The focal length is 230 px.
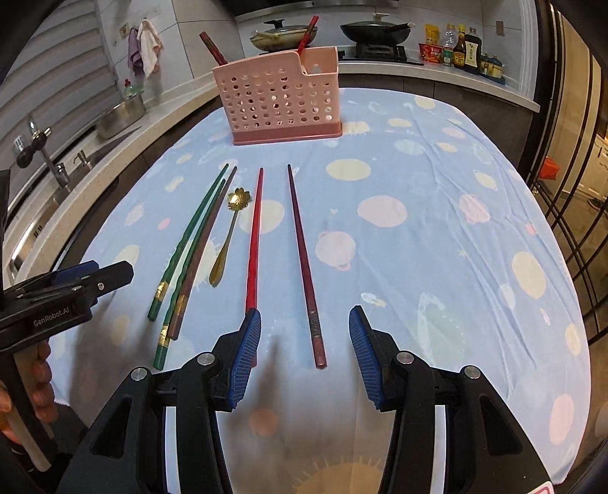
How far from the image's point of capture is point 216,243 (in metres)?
0.220

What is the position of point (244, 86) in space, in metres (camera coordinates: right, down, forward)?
(-0.089, -0.246, 0.270)

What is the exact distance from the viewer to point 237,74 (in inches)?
10.00

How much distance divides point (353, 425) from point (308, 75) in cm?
37.5

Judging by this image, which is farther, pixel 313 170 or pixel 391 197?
pixel 313 170

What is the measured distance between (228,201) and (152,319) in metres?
0.147

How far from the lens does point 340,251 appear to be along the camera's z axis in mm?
195

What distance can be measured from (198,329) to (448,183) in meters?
0.300

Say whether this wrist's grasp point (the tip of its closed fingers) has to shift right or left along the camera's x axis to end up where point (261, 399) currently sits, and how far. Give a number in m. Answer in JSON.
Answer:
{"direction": "left", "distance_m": 0.029}

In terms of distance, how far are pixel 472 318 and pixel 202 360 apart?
176 millimetres

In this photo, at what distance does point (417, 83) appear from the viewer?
0.601 meters

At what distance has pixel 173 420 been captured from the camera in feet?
0.392

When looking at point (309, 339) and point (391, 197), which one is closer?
point (309, 339)

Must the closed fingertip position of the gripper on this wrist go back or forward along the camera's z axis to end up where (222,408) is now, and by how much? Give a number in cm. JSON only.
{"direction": "back", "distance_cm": 6.5}

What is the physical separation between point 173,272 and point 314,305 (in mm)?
142

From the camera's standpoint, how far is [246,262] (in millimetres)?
201

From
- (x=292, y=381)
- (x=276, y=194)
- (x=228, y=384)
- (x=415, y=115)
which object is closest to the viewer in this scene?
(x=228, y=384)

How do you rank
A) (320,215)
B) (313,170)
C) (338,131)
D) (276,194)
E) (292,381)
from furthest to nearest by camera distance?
(338,131)
(313,170)
(276,194)
(320,215)
(292,381)

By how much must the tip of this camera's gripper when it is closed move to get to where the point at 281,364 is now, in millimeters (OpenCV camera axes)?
(-17, 36, 15)

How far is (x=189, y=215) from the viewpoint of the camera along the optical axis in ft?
0.837

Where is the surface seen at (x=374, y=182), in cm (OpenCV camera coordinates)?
(7.6, -8.0, 24.6)

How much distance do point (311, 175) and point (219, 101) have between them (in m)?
0.728

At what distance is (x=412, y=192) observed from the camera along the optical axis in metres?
0.230

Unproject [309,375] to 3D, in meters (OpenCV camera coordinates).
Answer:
(0.003, 0.077, 0.138)

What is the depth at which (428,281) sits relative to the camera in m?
0.166

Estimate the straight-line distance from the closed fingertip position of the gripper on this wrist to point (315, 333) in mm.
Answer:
30

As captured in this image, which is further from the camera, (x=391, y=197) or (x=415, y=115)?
(x=415, y=115)
